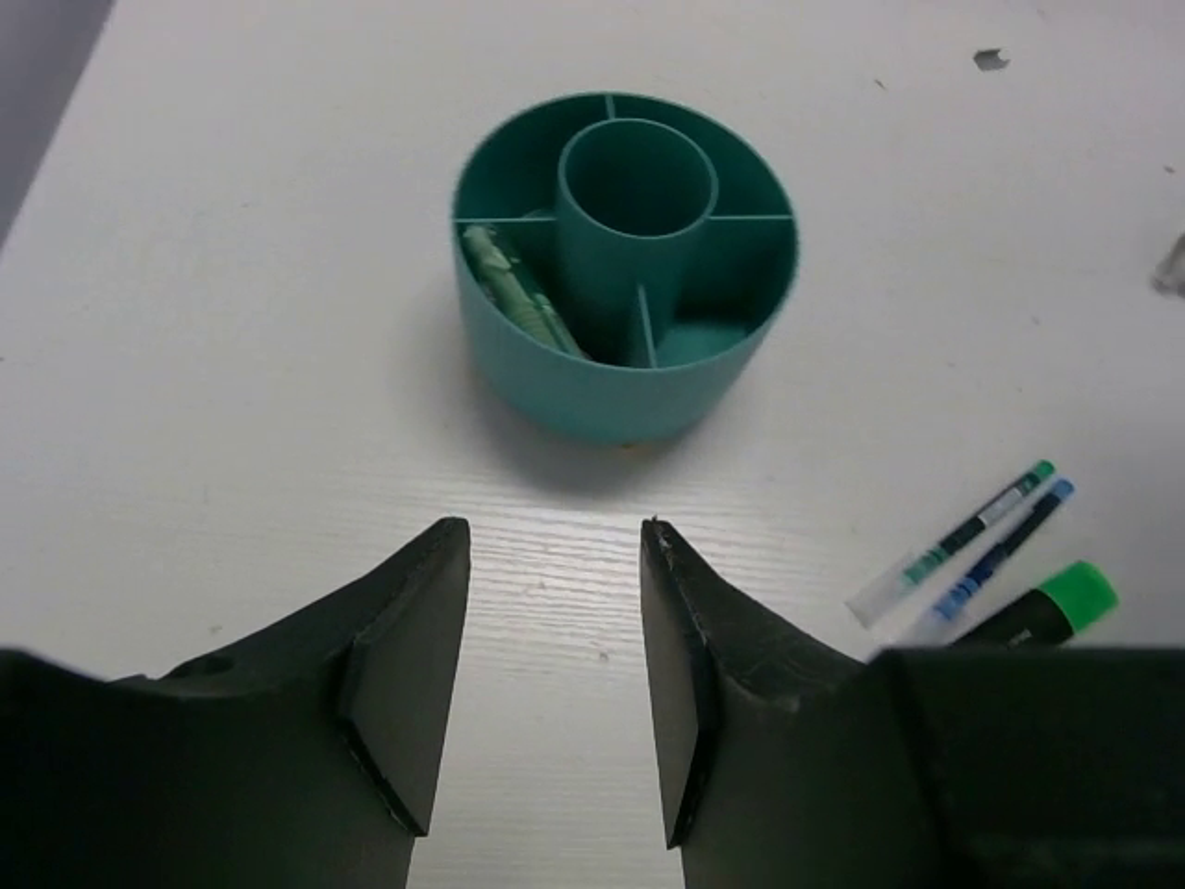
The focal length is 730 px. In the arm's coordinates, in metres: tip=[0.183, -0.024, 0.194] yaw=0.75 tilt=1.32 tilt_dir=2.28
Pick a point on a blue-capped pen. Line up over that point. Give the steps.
Blue-capped pen: at (939, 615)
Going straight down, the gripper lands at: (512, 665)
Error right in the picture: about 0.201 m
Error up in the picture: about 0.025 m
Picture right, in the arm's axes = (cos(yaw), sin(yaw)) = (cos(0.75), sin(0.75)) = (0.732, 0.682)
Picture up, in the arm's axes = (-sin(yaw), cos(yaw)) = (-0.682, 0.732)
Move = error right * picture right + error up * picture up = 0.201 * (0.732, 0.682) + 0.025 * (-0.682, 0.732) = (0.130, 0.155) m
Goal = tip + move = (0.183, -0.024) + (0.130, 0.155) = (0.313, 0.131) m
Distance to move = sqrt(0.130^2 + 0.155^2) = 0.202 m
Lined up already (within 0.02 m)? 0.202 >= 0.02, so no
